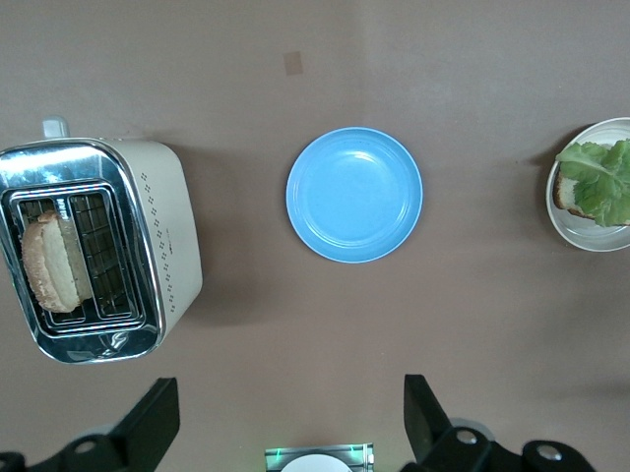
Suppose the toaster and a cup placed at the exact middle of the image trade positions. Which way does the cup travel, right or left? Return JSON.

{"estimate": "left"}

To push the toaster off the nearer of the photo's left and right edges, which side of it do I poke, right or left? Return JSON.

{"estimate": "right"}

